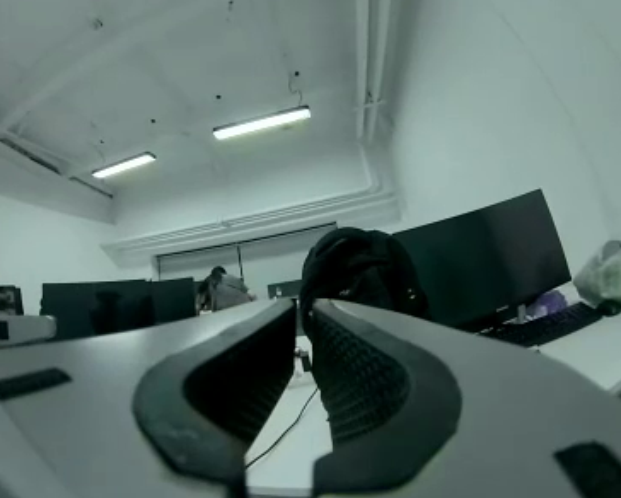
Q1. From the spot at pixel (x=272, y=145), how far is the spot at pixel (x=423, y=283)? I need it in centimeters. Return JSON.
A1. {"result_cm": 354}

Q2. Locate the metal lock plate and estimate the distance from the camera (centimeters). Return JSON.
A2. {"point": null, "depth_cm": null}

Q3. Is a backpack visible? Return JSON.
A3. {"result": true}

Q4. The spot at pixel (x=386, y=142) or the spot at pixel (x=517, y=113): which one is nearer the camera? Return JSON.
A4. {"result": "spot at pixel (x=517, y=113)"}

